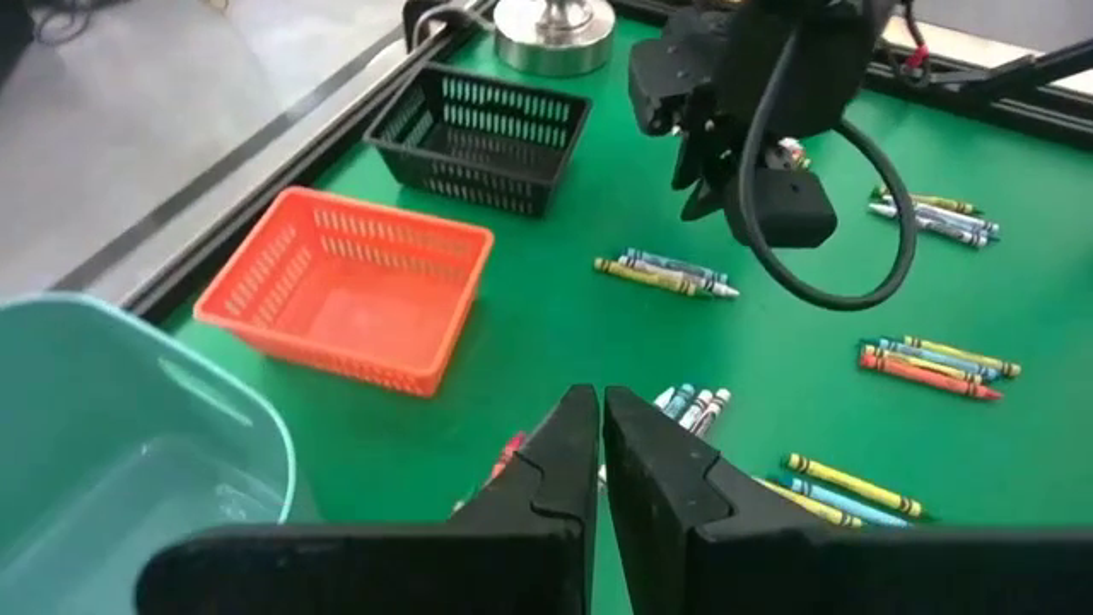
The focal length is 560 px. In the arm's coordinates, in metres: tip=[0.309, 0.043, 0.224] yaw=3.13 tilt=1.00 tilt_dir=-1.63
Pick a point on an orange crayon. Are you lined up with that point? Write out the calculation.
Orange crayon: pixel (897, 368)
Going straight down, the gripper lands at: (544, 608)
Offset right in the picture ~ 0.242 m
Offset up in the picture ~ 0.146 m
Picture right, in the arm's axes = (cos(yaw), sin(yaw)) = (cos(3.13), sin(3.13)) = (-1.000, 0.012)
Picture up, in the arm's axes = (-sin(yaw), cos(yaw)) = (-0.012, -1.000)
Move = offset right * picture right + offset up * picture up = 0.242 * (-1.000, 0.012) + 0.146 * (-0.012, -1.000) = (-0.244, -0.143) m
New position = tip + move = (0.309, 0.043) + (-0.244, -0.143) = (0.065, -0.100) m
Distance to move = sqrt((-0.244)**2 + (-0.143)**2) = 0.283 m
Lined up (within 0.02 m)? 0.283 >= 0.02, so no
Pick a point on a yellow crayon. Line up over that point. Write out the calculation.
Yellow crayon: pixel (1011, 369)
Going straight down, the gripper lands at: (544, 608)
Offset right in the picture ~ 0.324 m
Offset up in the picture ~ 0.147 m
Picture right, in the arm's axes = (cos(yaw), sin(yaw)) = (cos(3.13), sin(3.13)) = (-1.000, 0.012)
Picture up, in the arm's axes = (-sin(yaw), cos(yaw)) = (-0.012, -1.000)
Move = offset right * picture right + offset up * picture up = 0.324 * (-1.000, 0.012) + 0.147 * (-0.012, -1.000) = (-0.326, -0.143) m
New position = tip + move = (0.309, 0.043) + (-0.326, -0.143) = (-0.017, -0.100) m
Distance to move = sqrt((-0.326)**2 + (-0.143)**2) = 0.356 m
Already lined up (within 0.02 m)? 0.356 >= 0.02, so no
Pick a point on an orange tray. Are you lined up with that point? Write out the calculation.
Orange tray: pixel (344, 289)
Going straight down, the gripper lands at: (544, 608)
Offset right in the picture ~ -0.147 m
Offset up in the picture ~ 0.205 m
Picture right, in the arm's axes = (cos(yaw), sin(yaw)) = (cos(3.13), sin(3.13)) = (-1.000, 0.012)
Picture up, in the arm's axes = (-sin(yaw), cos(yaw)) = (-0.012, -1.000)
Move = offset right * picture right + offset up * picture up = -0.147 * (-1.000, 0.012) + 0.205 * (-0.012, -1.000) = (0.145, -0.207) m
New position = tip + move = (0.309, 0.043) + (0.145, -0.207) = (0.454, -0.164) m
Distance to move = sqrt(0.145**2 + (-0.207)**2) = 0.253 m
Lined up (within 0.02 m)? 0.253 >= 0.02, so no
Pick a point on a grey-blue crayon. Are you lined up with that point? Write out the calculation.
Grey-blue crayon: pixel (654, 258)
Going straight down, the gripper lands at: (544, 608)
Offset right in the picture ~ 0.083 m
Offset up in the picture ~ 0.239 m
Picture right, in the arm's axes = (cos(yaw), sin(yaw)) = (cos(3.13), sin(3.13)) = (-1.000, 0.012)
Picture up, in the arm's axes = (-sin(yaw), cos(yaw)) = (-0.012, -1.000)
Move = offset right * picture right + offset up * picture up = 0.083 * (-1.000, 0.012) + 0.239 * (-0.012, -1.000) = (-0.086, -0.238) m
New position = tip + move = (0.309, 0.043) + (-0.086, -0.238) = (0.223, -0.195) m
Distance to move = sqrt((-0.086)**2 + (-0.238)**2) = 0.253 m
Lined up (within 0.02 m)? 0.253 >= 0.02, so no
